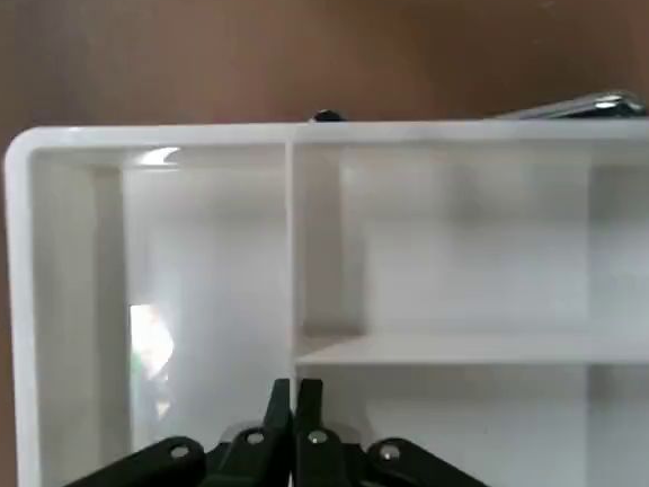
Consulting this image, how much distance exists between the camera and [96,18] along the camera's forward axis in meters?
0.304

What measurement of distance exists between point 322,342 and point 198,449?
6.7 centimetres

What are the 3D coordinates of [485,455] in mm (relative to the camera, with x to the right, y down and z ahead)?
(61, 81, 162)

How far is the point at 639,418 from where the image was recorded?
0.524ft

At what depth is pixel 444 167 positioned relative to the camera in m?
0.162

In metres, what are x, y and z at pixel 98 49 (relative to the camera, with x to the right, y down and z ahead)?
(-0.155, -0.134, 0.302)

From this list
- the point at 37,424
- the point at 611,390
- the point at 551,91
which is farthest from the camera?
the point at 551,91

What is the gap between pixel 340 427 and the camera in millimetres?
166

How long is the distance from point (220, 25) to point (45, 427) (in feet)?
0.872

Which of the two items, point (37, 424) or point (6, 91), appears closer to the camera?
point (37, 424)

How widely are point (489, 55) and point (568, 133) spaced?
0.615ft

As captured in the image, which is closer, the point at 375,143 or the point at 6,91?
the point at 375,143

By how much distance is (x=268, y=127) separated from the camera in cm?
14.1

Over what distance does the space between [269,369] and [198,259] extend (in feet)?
0.165

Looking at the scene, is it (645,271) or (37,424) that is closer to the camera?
(37,424)

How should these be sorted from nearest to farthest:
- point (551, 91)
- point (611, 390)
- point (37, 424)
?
1. point (37, 424)
2. point (611, 390)
3. point (551, 91)

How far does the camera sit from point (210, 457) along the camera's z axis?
10.5 cm

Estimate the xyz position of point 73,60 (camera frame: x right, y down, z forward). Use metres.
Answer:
(-0.172, -0.126, 0.302)

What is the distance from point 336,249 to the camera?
0.543 feet

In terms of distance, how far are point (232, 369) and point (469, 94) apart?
23.7 centimetres

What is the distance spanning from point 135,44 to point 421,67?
19.6 centimetres

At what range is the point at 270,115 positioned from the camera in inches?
11.70

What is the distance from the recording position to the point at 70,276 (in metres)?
0.152
